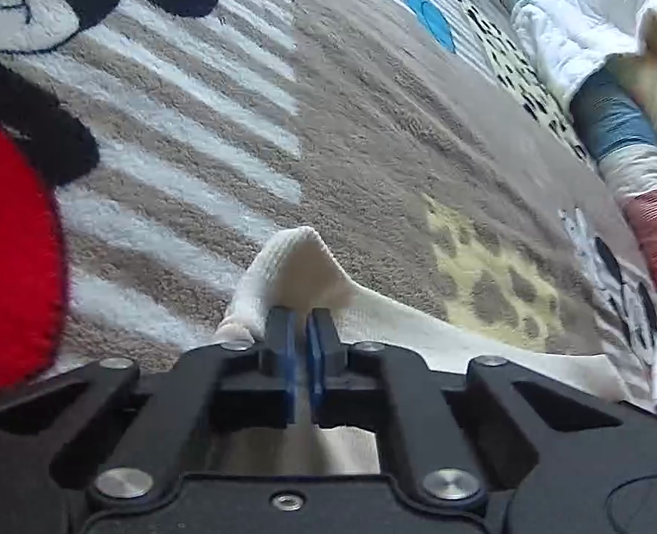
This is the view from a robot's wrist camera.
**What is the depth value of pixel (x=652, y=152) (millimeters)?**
707 mm

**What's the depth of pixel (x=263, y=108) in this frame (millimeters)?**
207 mm

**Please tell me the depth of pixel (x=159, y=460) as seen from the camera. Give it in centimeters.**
6.6 cm

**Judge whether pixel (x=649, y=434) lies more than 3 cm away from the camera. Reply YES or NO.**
YES

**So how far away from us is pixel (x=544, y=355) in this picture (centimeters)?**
26.8 cm

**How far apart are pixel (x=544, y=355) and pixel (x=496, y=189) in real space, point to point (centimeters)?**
13.2 cm

